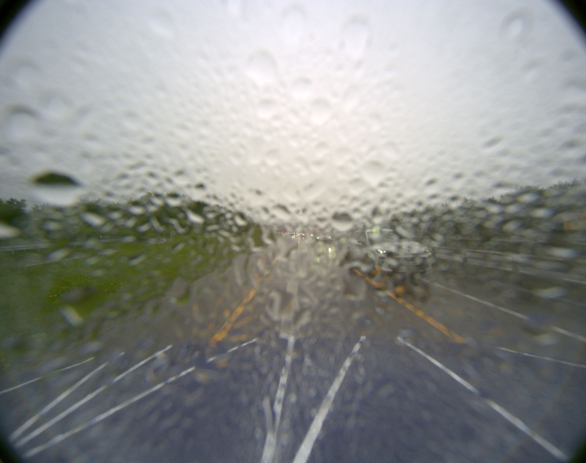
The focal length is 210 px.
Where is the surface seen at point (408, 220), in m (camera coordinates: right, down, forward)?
(36.25, -4.31, 65.19)

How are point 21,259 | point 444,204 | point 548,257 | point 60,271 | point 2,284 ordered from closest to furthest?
point 2,284
point 60,271
point 548,257
point 21,259
point 444,204

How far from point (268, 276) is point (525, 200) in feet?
155

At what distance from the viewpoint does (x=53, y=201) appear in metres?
23.3

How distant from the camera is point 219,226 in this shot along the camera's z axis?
74.8m

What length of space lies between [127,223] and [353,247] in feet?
238

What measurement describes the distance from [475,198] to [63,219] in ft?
236

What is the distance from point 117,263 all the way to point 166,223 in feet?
173

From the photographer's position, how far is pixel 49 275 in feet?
26.6

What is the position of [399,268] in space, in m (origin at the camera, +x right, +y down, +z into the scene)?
(3.55, 1.17, 6.94)

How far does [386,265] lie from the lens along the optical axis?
6963 millimetres

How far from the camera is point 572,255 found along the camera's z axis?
977cm

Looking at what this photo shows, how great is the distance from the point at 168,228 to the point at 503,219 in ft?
241

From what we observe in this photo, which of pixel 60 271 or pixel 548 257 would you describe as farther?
pixel 548 257

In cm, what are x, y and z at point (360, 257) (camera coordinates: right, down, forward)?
(256, 92, 794)

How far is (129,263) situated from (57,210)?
21.5m

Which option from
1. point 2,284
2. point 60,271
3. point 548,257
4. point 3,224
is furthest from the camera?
point 3,224

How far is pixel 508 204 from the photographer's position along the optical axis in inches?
1397

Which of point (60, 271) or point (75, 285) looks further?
point (60, 271)

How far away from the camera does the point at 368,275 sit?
24.8 feet

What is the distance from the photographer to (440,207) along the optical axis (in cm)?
5542

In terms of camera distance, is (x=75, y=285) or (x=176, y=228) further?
(x=176, y=228)

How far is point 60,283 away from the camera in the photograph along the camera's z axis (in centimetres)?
721
